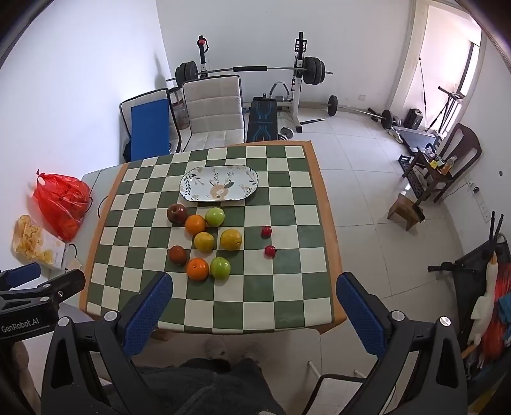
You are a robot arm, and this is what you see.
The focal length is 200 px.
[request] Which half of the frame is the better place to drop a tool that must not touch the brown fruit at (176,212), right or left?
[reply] right
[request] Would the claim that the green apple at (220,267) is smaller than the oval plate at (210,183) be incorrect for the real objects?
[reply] no
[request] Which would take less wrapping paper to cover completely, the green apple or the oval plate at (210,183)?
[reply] the green apple
